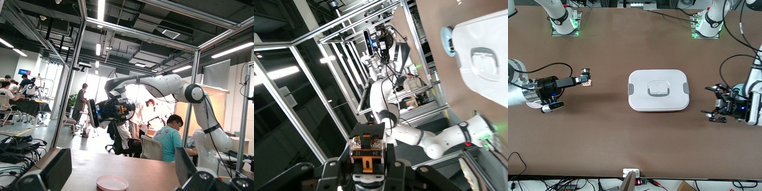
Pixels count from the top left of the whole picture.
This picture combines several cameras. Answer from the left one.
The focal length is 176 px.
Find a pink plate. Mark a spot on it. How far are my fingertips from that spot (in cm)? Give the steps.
Where the fingertips would meet: pixel (124, 150), depth ≈ 16.4 cm
Pink plate: pixel (112, 182), depth ≈ 100.0 cm
Forward = object depth - fingertip depth = 100.0 - 16.4 = 83.6 cm
Right of the fingertips ≈ -12.1 cm
Down from the fingertips ≈ 50.5 cm
Distance = √(forward² + right² + down²) = √(83.6² + (-12.1)² + 50.5²) = 98.4 cm
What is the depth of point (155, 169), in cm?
142.3
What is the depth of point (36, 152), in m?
1.241
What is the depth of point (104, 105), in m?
0.716
